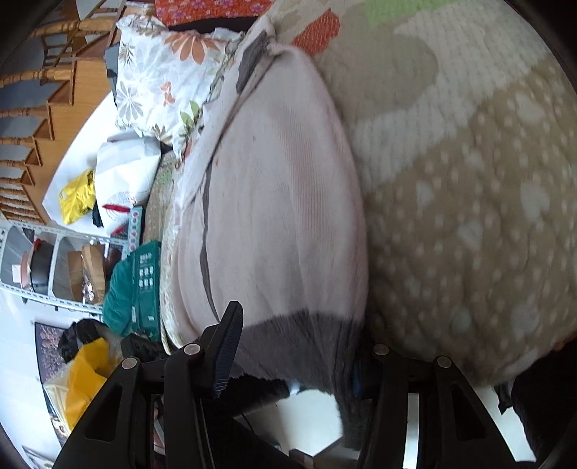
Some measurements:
Find the distance between point (223,133) and the camera.

26.6 centimetres

Find the distance between point (195,166) and the camera.

34.7 centimetres

Find the distance between point (360,393) and the camera.

6.5 centimetres

Find the distance between point (162,150) and the camera.

78.4 centimetres

Find the distance between point (428,200) and the camera.

7.1 centimetres

Find the distance between point (285,77) and the camera.

15.6 centimetres

Give me the range from the camera to point (96,220).

72.1 centimetres

